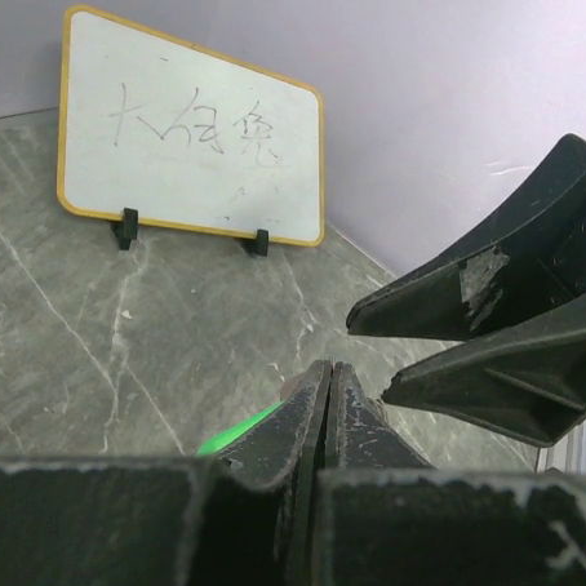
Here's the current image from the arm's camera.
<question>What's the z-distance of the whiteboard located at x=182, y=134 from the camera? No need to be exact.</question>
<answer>55 cm</answer>
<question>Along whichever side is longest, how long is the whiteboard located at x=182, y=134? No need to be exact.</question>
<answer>30 cm</answer>
